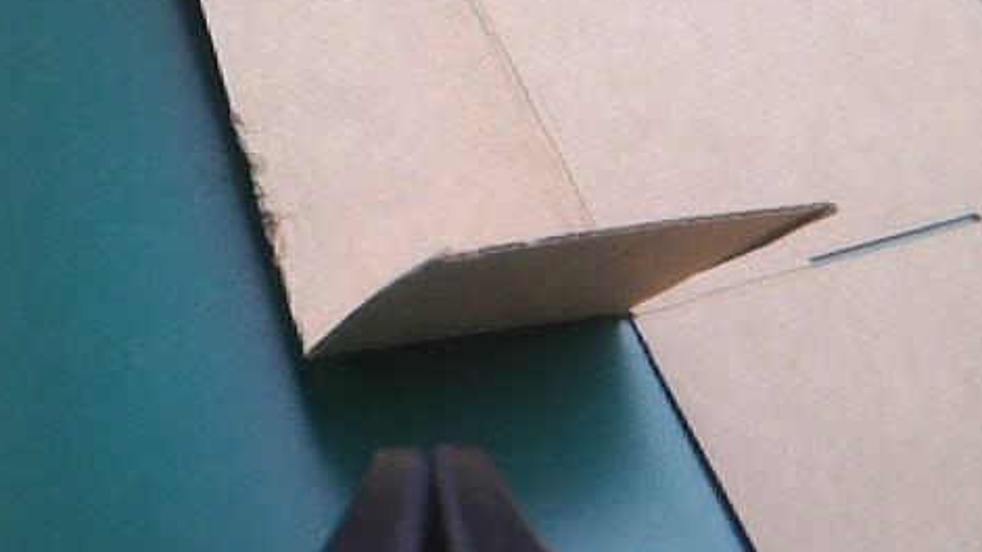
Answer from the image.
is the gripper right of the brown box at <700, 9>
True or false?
false

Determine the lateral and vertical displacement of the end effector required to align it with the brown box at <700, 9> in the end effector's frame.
It's 0.094 meters right and 0.025 meters up.

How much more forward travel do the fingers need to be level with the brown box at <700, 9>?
Roughly 0.249 meters ahead of the tips.

